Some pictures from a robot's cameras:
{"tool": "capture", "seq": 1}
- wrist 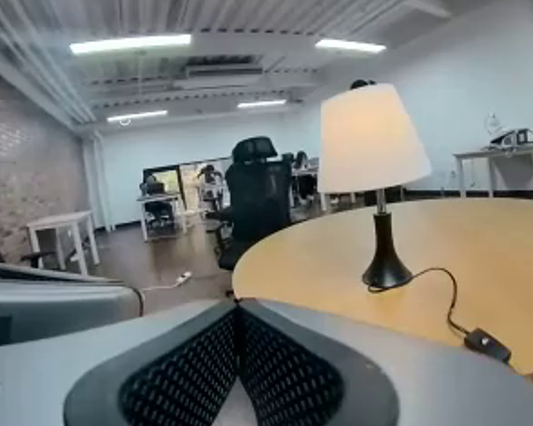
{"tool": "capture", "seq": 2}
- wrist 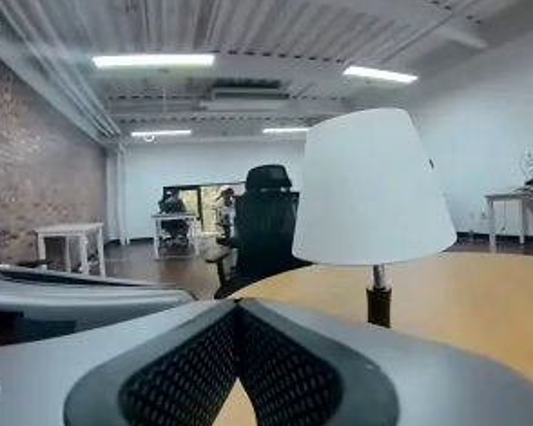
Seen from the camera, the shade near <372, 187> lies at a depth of 0.3 m.
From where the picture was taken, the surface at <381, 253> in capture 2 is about 0.3 m away.
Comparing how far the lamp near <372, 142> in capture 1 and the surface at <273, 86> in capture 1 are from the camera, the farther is the surface at <273, 86> in capture 1.
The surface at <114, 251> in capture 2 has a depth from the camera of 4.9 m.
